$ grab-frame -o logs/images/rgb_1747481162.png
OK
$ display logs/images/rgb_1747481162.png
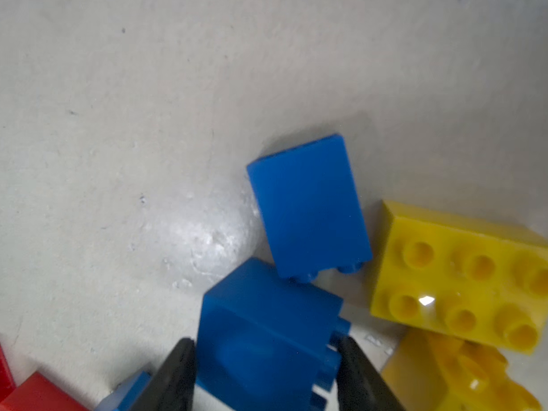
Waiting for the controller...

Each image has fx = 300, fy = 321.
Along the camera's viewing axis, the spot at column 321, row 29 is 9.7cm out.
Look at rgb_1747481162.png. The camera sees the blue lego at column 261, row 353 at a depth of 8.9cm.
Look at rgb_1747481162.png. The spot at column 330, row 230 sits 10.1cm from the camera.
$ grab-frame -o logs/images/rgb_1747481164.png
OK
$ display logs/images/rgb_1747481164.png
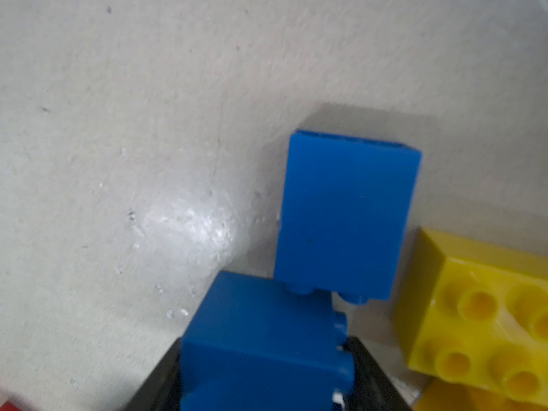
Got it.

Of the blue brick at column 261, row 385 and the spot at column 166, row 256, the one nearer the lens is the blue brick at column 261, row 385.
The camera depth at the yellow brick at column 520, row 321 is 7.7cm.
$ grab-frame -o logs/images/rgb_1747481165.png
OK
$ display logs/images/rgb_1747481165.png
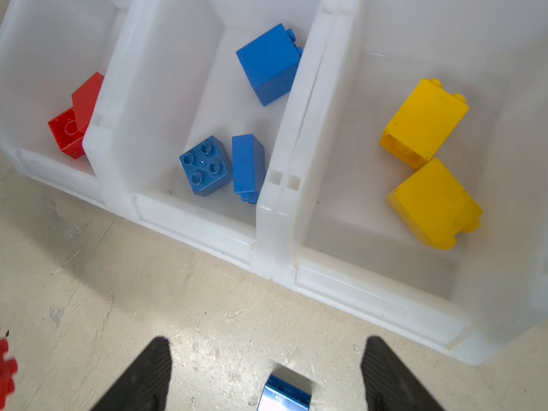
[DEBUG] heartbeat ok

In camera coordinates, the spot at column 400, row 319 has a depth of 17.5cm.
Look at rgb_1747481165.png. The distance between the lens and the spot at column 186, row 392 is 24.0cm.
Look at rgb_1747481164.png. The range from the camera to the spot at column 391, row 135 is 8.6cm.
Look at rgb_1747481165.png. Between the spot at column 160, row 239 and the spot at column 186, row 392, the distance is 11.3cm.
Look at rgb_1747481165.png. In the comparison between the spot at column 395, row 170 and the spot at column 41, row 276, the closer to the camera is the spot at column 395, row 170.
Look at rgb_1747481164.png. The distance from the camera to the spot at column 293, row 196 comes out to 8.1cm.
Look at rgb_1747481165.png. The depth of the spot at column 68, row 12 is 24.9cm.
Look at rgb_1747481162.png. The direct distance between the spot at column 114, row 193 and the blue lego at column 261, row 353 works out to 8.6cm.
